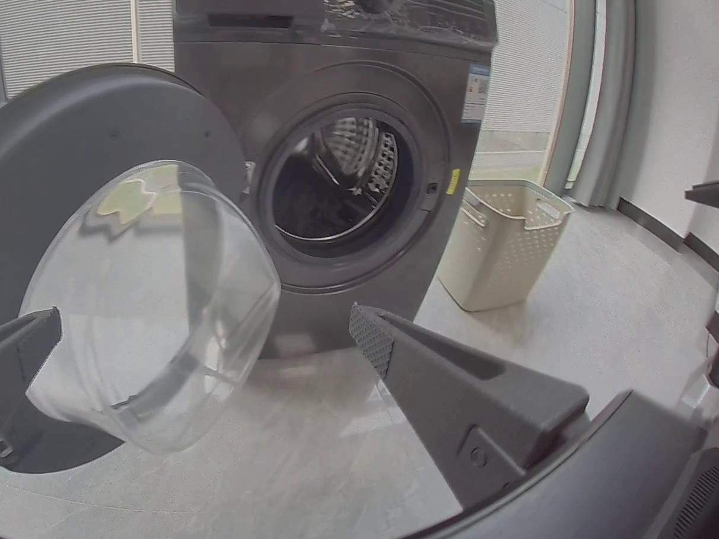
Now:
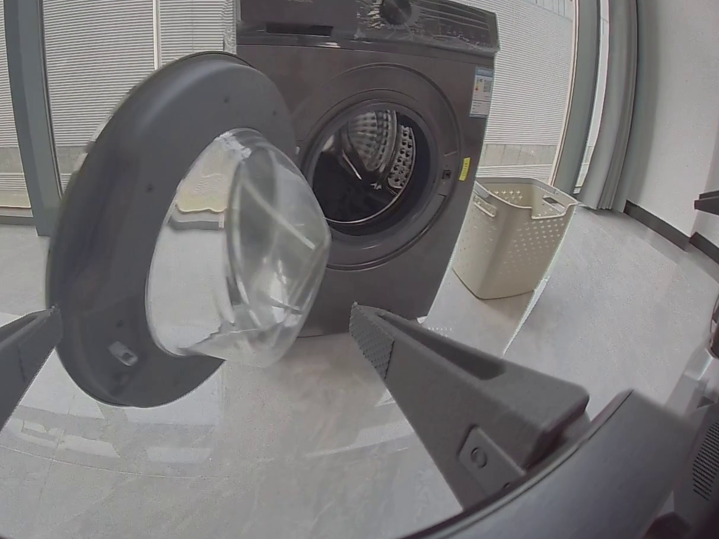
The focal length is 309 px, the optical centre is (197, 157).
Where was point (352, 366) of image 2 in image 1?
[322, 391]
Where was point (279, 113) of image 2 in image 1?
[215, 132]
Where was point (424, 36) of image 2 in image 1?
[409, 28]
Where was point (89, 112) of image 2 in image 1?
hidden
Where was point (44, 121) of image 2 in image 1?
hidden
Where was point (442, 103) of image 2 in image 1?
[429, 107]
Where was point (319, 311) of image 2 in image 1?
[286, 333]
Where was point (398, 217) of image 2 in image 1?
[375, 235]
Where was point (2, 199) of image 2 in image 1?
out of view
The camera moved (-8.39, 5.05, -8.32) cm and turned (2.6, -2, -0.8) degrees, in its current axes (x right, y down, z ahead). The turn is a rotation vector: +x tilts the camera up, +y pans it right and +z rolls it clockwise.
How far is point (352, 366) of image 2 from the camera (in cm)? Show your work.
In image 1: (322, 391)
Lens distortion: too large to triangulate
Depth ≈ 61.3 cm
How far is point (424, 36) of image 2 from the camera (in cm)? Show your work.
In image 1: (409, 28)
Lens distortion: too large to triangulate
Depth ≈ 47.3 cm
